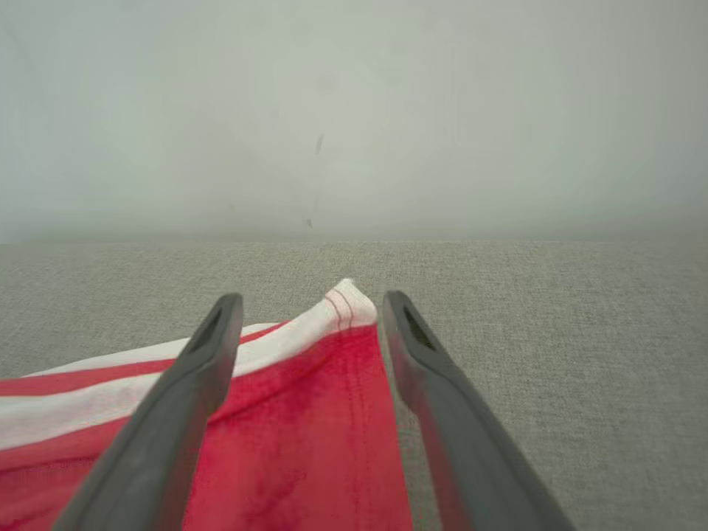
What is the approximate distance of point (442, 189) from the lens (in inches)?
13.98

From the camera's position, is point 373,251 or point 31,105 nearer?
point 373,251

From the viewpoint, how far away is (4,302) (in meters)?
0.25

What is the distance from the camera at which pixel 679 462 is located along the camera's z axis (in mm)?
116

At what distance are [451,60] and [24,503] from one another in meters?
0.36

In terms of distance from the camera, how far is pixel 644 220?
34.6 centimetres

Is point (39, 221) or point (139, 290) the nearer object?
point (139, 290)

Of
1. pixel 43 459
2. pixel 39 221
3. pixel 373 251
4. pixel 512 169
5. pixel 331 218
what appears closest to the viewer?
pixel 43 459

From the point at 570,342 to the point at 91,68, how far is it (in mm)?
427

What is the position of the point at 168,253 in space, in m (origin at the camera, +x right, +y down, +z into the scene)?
(-0.141, -0.010, 0.264)

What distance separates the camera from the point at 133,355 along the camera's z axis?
18.3 cm

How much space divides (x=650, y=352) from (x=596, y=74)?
221 mm

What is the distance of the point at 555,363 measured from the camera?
5.84 inches

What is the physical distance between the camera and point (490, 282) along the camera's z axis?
0.19 metres

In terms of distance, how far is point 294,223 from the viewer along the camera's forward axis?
0.41 metres

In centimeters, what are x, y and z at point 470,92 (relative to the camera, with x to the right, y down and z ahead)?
(8.9, -13.4, 29.4)

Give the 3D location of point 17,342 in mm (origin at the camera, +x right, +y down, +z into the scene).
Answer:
(-221, 50, 210)

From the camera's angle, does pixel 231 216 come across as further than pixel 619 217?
Yes

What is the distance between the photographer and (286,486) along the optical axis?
121 mm

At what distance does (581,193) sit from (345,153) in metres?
0.21

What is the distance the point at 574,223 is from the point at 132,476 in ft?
1.31

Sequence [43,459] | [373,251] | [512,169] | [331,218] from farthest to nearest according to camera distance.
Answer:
[331,218]
[512,169]
[373,251]
[43,459]

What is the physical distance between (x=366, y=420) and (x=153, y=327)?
0.463 feet
